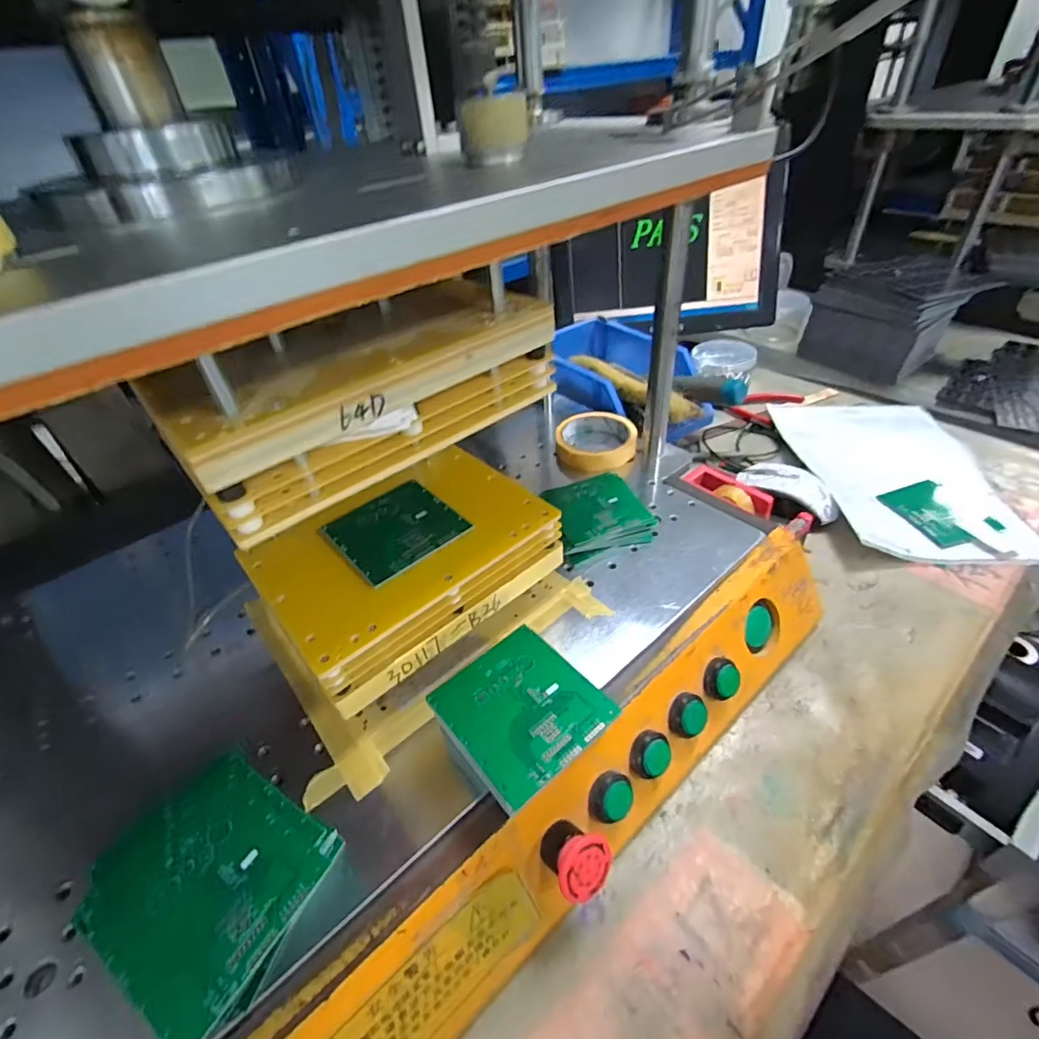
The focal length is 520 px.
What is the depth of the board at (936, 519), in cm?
58.9
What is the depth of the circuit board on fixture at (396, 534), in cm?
38.0
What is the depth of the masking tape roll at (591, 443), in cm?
59.9
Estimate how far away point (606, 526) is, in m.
0.49
